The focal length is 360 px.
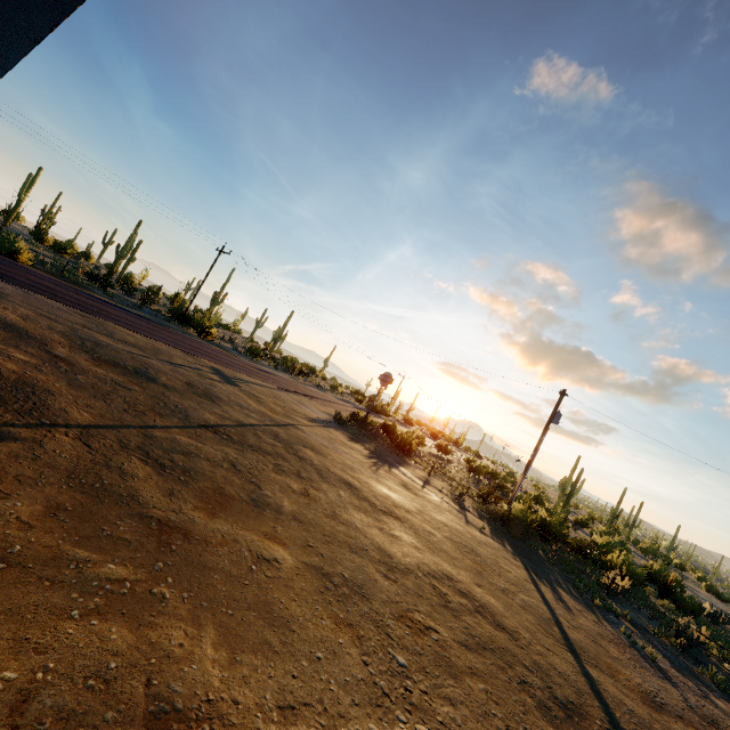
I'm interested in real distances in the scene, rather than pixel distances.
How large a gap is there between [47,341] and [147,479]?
6.87 m

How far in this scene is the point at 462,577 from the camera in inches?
364

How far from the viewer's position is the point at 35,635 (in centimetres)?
309

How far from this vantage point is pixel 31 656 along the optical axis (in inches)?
115

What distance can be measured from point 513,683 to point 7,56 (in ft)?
31.2

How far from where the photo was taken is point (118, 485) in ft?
18.8

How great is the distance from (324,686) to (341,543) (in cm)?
363

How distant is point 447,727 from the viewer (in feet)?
14.4

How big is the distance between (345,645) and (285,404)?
16.3m

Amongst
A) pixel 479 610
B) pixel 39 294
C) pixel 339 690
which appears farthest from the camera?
pixel 39 294

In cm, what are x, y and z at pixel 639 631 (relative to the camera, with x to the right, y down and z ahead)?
(1001, 972, 1332)

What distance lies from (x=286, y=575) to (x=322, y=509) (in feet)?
10.6

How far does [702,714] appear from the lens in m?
8.88

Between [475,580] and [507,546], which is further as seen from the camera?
[507,546]

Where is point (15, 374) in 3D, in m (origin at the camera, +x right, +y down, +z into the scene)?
(-7.16, 0.20, 7.48)

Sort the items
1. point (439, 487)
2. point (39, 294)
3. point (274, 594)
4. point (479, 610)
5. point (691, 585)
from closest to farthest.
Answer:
point (274, 594)
point (479, 610)
point (39, 294)
point (439, 487)
point (691, 585)

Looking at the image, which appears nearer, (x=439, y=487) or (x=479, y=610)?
(x=479, y=610)

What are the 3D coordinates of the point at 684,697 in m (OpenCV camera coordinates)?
(8.20, 8.52, 9.35)

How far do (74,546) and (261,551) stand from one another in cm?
259

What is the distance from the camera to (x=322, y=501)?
30.9 feet

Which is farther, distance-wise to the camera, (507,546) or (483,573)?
(507,546)

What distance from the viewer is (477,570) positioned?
34.2 feet

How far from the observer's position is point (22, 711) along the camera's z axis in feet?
8.48
